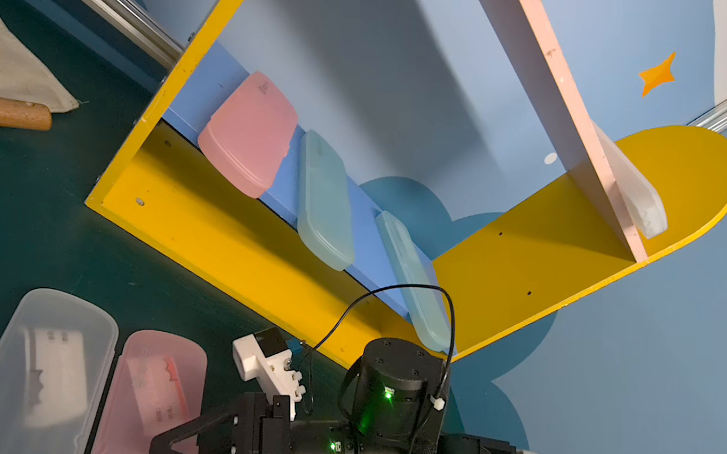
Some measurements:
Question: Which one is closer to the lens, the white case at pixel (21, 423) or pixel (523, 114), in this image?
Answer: the white case at pixel (21, 423)

